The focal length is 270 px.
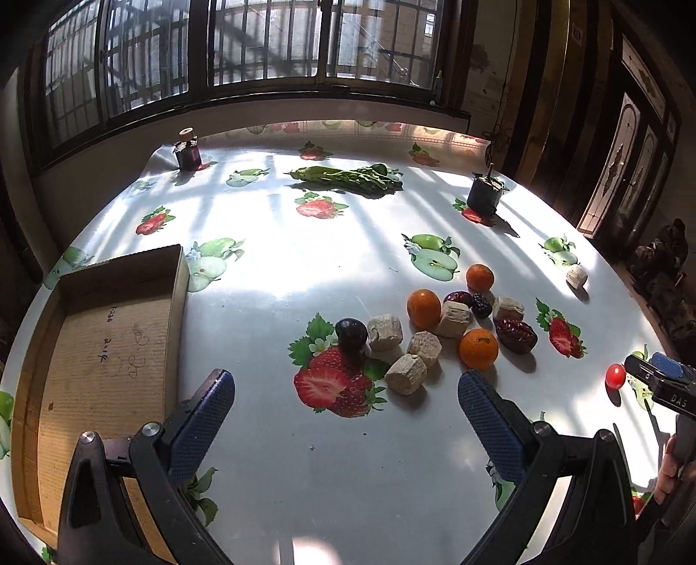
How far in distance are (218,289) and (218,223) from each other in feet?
0.438

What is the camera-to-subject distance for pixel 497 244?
35.2 centimetres

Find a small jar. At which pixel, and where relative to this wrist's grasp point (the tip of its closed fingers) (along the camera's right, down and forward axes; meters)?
[188, 149], offset (-0.355, -0.355, 0.328)

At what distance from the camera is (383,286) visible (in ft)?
0.875

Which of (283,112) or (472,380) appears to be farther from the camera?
(283,112)

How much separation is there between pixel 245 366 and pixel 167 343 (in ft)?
0.212

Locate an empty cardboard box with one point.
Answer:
(108,347)

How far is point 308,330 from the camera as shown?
0.223 meters

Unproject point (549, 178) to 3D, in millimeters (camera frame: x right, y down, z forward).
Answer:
(1056, -596, 999)

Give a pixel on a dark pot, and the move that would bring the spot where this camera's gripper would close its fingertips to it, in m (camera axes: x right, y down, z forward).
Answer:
(482, 196), offset (0.234, -0.201, 0.267)

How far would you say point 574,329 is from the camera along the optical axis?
24.3cm

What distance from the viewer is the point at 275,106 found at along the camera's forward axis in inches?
37.80

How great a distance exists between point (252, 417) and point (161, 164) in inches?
24.57

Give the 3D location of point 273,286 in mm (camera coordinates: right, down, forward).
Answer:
(-72, -6, 255)

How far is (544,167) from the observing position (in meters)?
0.956

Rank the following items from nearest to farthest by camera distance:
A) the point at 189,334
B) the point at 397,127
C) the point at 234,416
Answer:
1. the point at 234,416
2. the point at 189,334
3. the point at 397,127

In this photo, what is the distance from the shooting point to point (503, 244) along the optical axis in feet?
1.165

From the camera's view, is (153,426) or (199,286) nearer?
(153,426)

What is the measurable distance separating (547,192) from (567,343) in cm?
132.0

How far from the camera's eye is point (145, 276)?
236 millimetres

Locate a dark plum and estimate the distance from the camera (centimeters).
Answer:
(351, 332), 20.3 centimeters
